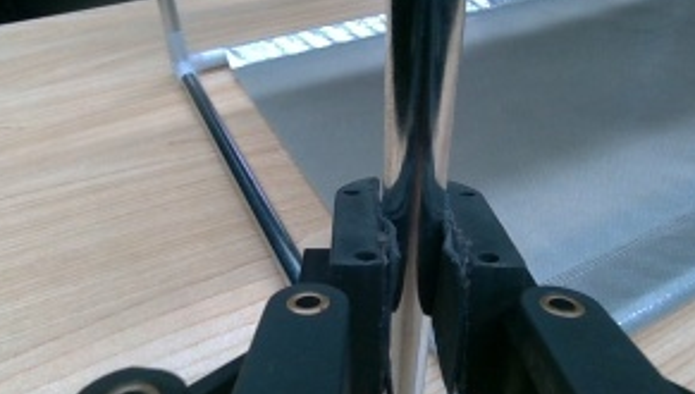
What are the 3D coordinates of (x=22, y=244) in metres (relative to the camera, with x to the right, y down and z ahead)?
(-0.130, 0.019, 0.208)

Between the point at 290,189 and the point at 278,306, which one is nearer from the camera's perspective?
the point at 278,306

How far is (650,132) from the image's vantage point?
0.252m

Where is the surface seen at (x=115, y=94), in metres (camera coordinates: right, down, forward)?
(-0.135, -0.060, 0.304)

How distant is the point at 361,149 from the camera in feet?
0.829

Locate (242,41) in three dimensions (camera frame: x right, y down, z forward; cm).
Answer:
(-7.2, -10.7, 35.6)

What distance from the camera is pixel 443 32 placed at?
72 mm

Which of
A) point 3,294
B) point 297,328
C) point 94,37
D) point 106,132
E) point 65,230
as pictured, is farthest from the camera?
point 94,37

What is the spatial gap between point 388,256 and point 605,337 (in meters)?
0.034

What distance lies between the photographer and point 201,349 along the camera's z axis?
16.7cm

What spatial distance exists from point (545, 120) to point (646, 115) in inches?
2.07

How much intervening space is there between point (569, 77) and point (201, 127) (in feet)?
0.687

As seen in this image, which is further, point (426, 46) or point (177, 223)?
point (177, 223)

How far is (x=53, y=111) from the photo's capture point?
0.292 meters

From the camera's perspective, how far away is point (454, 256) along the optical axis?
8.2 centimetres

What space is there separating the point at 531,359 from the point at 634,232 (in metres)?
0.158

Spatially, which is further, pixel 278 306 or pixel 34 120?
pixel 34 120

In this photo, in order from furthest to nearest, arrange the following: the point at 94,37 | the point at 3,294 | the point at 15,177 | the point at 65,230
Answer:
1. the point at 94,37
2. the point at 15,177
3. the point at 65,230
4. the point at 3,294

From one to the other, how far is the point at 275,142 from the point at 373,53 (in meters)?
0.115

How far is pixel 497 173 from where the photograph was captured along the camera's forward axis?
0.232 metres

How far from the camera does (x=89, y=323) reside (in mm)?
176

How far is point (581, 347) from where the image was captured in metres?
0.062

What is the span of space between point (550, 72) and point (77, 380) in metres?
0.281
